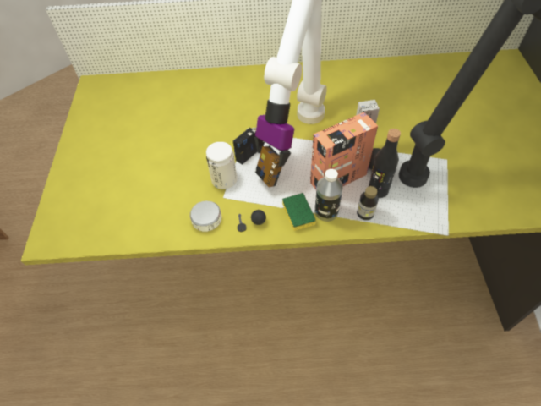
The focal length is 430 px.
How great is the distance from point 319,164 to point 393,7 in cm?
69.8

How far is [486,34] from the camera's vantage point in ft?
2.963

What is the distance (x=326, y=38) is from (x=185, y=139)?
629mm

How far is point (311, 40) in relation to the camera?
3.744ft

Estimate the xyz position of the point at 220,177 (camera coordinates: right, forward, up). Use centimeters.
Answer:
(-14.2, 120.4, 7.3)

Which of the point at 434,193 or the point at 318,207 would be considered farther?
the point at 434,193

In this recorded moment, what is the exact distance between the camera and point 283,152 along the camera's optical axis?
112.9 cm

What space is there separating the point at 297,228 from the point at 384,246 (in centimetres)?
105.9

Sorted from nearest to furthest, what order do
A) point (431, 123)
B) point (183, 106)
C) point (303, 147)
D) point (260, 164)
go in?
point (431, 123)
point (260, 164)
point (303, 147)
point (183, 106)

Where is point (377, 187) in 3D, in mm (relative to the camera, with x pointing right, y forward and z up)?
(297, 1185, 43)

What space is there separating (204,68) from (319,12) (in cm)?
63.9

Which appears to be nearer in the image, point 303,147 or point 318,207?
point 318,207

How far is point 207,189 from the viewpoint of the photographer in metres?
1.260

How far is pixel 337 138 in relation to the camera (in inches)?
42.75

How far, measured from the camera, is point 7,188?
7.815 ft

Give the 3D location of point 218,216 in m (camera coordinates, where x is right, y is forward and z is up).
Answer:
(-0.142, 1.164, -0.036)

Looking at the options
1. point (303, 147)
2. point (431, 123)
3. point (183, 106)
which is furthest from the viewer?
point (183, 106)

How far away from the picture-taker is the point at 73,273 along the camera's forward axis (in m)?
2.057

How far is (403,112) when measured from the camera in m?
1.427

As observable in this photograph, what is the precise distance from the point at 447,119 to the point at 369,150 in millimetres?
213

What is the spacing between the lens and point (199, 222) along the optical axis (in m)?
1.153

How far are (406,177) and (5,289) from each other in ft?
6.198

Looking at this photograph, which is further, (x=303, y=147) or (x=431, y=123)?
(x=303, y=147)
